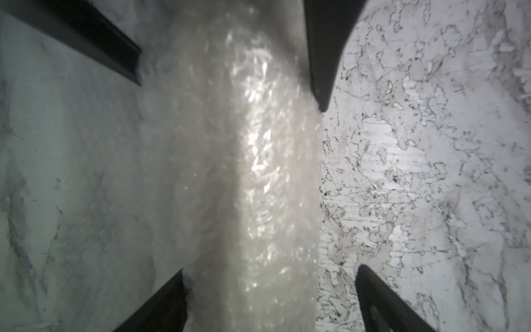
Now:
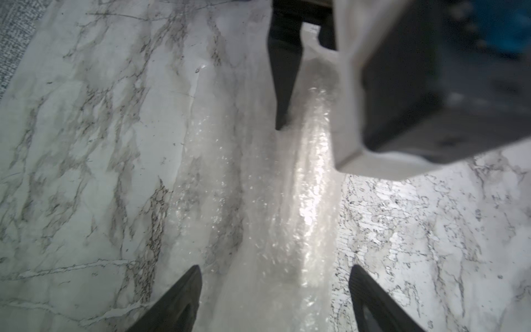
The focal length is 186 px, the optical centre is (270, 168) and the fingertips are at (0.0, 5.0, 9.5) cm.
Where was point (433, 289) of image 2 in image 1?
[459, 298]
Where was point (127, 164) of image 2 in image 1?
[14, 198]
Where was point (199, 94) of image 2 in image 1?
[77, 73]
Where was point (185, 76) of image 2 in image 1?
[55, 49]
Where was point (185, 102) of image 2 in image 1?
[64, 90]
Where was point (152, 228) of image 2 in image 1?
[67, 278]
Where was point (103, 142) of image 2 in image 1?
out of view
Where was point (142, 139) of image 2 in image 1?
[22, 160]
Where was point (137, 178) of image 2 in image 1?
[31, 215]
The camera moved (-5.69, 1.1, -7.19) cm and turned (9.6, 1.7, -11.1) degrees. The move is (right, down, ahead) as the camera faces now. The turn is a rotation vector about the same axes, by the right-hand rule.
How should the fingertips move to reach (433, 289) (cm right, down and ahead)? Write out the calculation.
Match in image 1: (459, 298)
Lens distortion: small
Corrected for the turn = (459, 298) rotated by (-9.6, -1.7, 11.1) degrees = (443, 387)
Disparity in y = 387 - 289 = 98 px
Pixels from centre = 387 - 168 = 219 px
Depth = (focal length * move down - pixels from centre * move ahead) / disparity = (186 * 1.1 - 219 * (-7.19)) / 98 = (204.6 - (-1574.61)) / 98 = 1779.21 / 98 = 18.2 cm
Right of the camera: about 16.0 cm
Down from the camera: about 11.1 cm
From the fingertips = (right, down, depth) - fingertips = (16.0, 11.1, 18.2) - (0.0, 5.0, 9.5) = (16.0, 6.1, 8.7) cm
Would closing now pinch that exact spot? no
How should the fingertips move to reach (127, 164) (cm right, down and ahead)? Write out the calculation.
Match in image 1: (14, 198)
Lens distortion: small
Corrected for the turn = (14, 198) rotated by (-9.6, -1.7, 11.1) degrees = (-12, 178)
Disparity in x = -12 - 127 = -139 px
Pixels from centre = -12 - 270 = -282 px
Depth = (focal length * move right - pixels from centre * move ahead) / disparity = (186 * (-5.69) - (-282) * (-7.19)) / (-139) = (-1058.34 - 2027.58) / (-139) = -3085.92 / (-139) = 22.2 cm
Right of the camera = (x - centre x) * depth / focal length = (127 - 270) * 22.2 / 186 = -17.1 cm
Down from the camera = (y - centre y) * depth / focal length = (164 - 168) * 22.2 / 186 = -0.5 cm
From the fingertips = (right, down, depth) - fingertips = (-17.1, -0.5, 22.2) - (0.0, 5.0, 9.5) = (-17.1, -5.5, 12.7) cm
Would closing now pinch that exact spot? no
